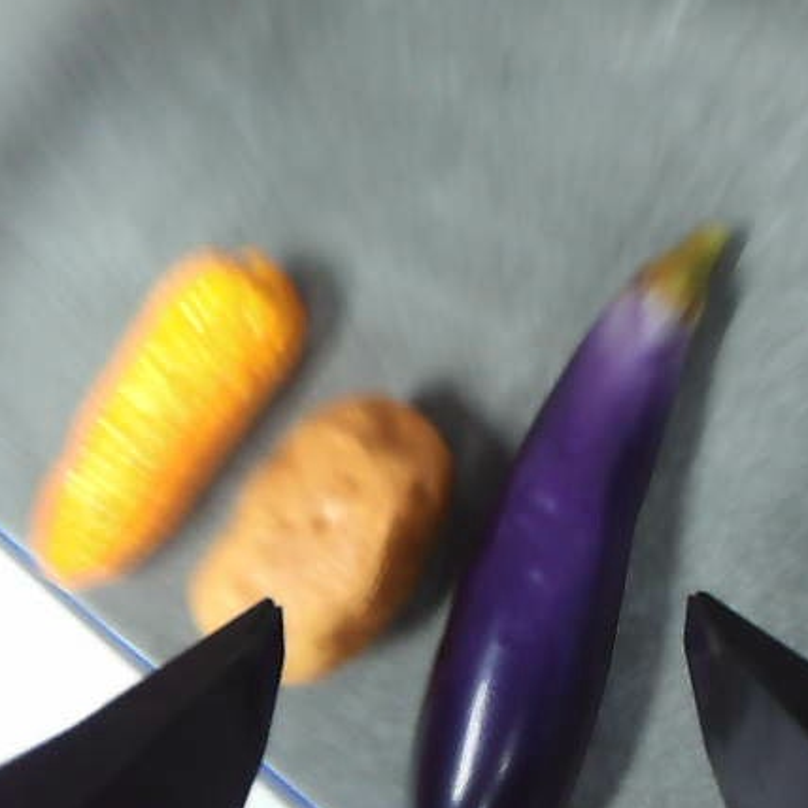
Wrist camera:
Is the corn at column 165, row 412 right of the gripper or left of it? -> left
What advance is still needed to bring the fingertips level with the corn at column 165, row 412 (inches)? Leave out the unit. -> 6.5
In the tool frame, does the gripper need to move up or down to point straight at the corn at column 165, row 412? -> down
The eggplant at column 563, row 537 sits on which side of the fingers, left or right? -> right
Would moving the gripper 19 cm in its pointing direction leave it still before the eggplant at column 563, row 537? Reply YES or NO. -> NO.
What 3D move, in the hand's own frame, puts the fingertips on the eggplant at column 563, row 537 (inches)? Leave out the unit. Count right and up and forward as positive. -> 0.8, -1.5, 3.8
